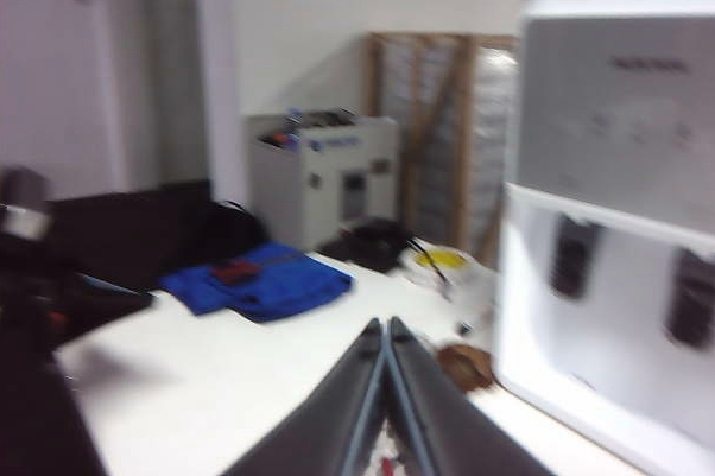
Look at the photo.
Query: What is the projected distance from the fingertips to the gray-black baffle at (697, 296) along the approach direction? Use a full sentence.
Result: The along-axis distance from the fingertips to the gray-black baffle at (697, 296) works out to 9.9 in.
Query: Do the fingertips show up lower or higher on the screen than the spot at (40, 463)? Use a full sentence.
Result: In the 2D image, the fingertips appear higher than the spot at (40, 463).
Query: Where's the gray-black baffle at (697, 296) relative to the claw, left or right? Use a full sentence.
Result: The side of the gripper that the gray-black baffle at (697, 296) is on is the right.
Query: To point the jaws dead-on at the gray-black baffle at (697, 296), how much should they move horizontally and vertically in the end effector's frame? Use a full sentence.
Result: The sideways and vertical offset from the gripper's axis to the gray-black baffle at (697, 296) is 9.7 in to the right and 7.9 in down.
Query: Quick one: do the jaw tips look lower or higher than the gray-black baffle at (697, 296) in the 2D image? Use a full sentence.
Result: The jaw tips are lower in the 2D image.
